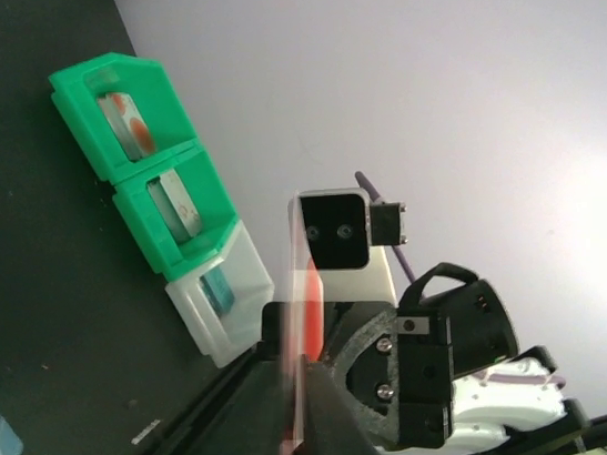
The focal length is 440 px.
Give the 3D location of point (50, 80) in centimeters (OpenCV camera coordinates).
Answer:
(-24.6, -14.3, 41.3)

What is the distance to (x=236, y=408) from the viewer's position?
0.07 m

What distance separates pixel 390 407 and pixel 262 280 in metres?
0.46

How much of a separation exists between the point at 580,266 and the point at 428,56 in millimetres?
411

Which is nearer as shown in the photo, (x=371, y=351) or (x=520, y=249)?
(x=371, y=351)

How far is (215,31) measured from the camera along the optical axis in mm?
768

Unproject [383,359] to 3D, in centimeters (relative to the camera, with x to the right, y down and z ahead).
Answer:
(3.7, 6.2, 20.4)

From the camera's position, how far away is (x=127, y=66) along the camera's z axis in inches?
19.23

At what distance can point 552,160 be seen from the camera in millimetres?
688

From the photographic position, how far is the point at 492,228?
707 mm

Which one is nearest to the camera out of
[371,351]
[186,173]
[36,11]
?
[371,351]

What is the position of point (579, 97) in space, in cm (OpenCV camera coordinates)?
(42.4, -20.0, 67.8)

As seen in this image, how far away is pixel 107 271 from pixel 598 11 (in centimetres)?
78.1

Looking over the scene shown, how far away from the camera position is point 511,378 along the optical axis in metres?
0.42

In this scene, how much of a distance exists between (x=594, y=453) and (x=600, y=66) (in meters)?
0.59

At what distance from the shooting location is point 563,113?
683mm

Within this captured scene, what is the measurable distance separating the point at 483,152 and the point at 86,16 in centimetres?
62.5

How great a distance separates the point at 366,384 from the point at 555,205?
0.62 meters

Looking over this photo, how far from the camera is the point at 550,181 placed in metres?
0.69

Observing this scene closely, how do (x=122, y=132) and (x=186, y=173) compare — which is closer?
(x=122, y=132)

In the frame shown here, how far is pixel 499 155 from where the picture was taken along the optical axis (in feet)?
2.30

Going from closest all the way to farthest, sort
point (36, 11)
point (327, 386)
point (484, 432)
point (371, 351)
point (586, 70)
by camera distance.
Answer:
1. point (327, 386)
2. point (371, 351)
3. point (484, 432)
4. point (36, 11)
5. point (586, 70)

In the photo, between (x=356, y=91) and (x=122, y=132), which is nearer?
(x=122, y=132)
